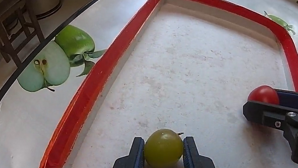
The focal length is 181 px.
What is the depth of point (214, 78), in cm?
18.0
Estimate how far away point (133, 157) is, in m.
0.100
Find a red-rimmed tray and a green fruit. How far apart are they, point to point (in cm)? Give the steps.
Red-rimmed tray: pixel (124, 44), depth: about 16.8 cm
Green fruit: pixel (163, 148), depth: about 11.1 cm
Difference in the image plane: about 9.1 cm
Depth difference = 16.8 - 11.1 = 5.7 cm
Distance = sqrt(difference in the image plane^2 + depth difference^2) = sqrt(9.1^2 + 5.7^2) = 10.7 cm
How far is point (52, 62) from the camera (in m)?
0.154
